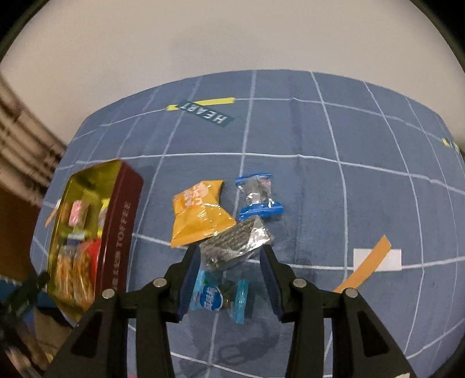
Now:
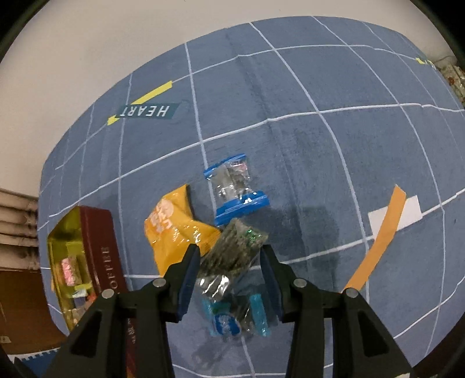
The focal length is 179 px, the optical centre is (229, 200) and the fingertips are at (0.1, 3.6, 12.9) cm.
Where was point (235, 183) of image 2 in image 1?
[261, 192]
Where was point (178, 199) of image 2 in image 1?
[212, 188]
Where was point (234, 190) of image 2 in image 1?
[259, 197]
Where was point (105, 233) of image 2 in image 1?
[132, 193]
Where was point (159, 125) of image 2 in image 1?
[212, 128]
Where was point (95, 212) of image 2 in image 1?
[132, 172]
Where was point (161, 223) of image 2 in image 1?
[193, 199]
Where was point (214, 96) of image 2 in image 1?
[264, 123]
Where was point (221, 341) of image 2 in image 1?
[197, 315]
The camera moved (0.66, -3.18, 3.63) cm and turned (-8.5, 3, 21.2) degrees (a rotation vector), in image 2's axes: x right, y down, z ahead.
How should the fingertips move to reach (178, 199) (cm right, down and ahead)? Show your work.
Same point in image 1: (212, 188)
Lens distortion: small
Corrected for the turn = (212, 188) rotated by (8.5, -3, -21.2) degrees = (194, 170)
Parallax in y = 170 - 199 = -29 px
Pixels from centre = 170 - 200 = -30 px
Depth = (focal length × move down - pixels from centre × move ahead) / parallax = (179 × (-3.18) - (-30) × 3.63) / (-29) = (-569.22 - (-108.9)) / (-29) = -460.32 / (-29) = 15.9 cm
Right of the camera ≈ -4.7 cm
Down from the camera ≈ -0.1 cm
Offset = (right, down, depth) - fingertips = (-4.7, -0.1, 15.9) - (0.1, 3.6, 12.9) = (-4.8, -3.7, 3.0) cm
Between the fingers? no
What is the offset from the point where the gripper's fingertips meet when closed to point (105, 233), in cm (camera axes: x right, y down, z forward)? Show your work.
Same point in image 1: (132, 193)
Lens distortion: too large to triangulate
Estimated depth ≈ 18.0 cm
Right of the camera ≈ -15.2 cm
Down from the camera ≈ 4.1 cm
Offset = (right, down, depth) - fingertips = (-15.2, 4.1, 18.0) - (0.1, 3.6, 12.9) = (-15.3, 0.5, 5.1) cm
Between the fingers? no
